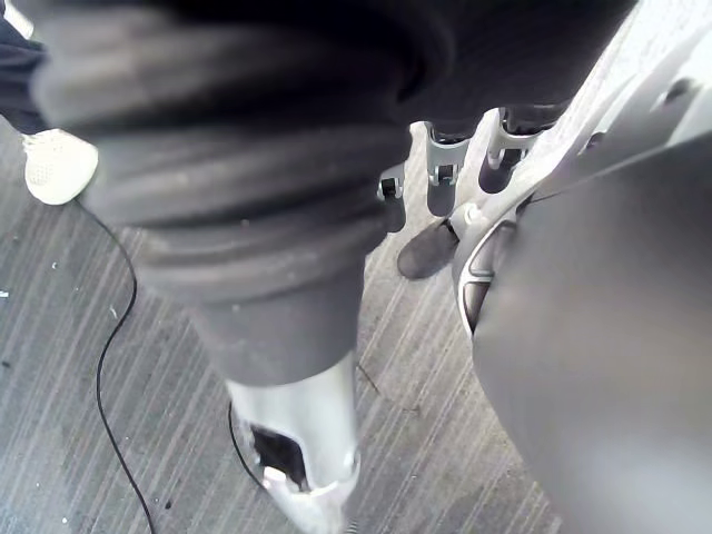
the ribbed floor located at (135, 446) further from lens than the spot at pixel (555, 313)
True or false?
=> True.
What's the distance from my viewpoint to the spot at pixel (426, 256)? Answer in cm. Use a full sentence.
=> The spot at pixel (426, 256) appears at a camera distance of 56.4 cm.
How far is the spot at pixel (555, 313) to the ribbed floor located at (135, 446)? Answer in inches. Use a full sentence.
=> In the real scene, the spot at pixel (555, 313) and the ribbed floor located at (135, 446) are separated by 31.0 in, point to point.
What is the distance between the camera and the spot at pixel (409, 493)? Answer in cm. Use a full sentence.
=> In camera coordinates, the spot at pixel (409, 493) has a depth of 58.3 cm.
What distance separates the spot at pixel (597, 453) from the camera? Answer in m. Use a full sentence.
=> The camera sees the spot at pixel (597, 453) at a depth of 0.085 m.
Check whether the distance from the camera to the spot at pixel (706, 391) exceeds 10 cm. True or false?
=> False.
